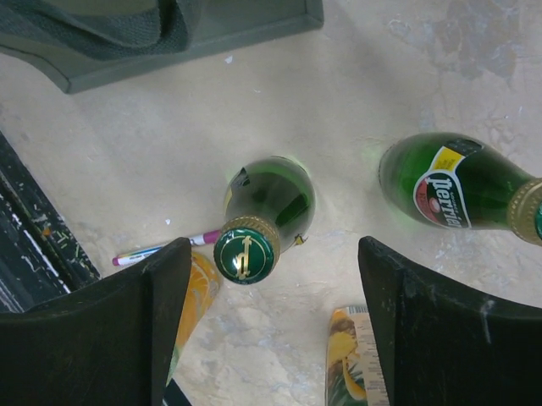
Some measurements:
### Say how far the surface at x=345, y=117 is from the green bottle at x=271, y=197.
~15.7cm

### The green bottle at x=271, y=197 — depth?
~18.3cm

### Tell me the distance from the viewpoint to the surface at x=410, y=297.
~9.1cm

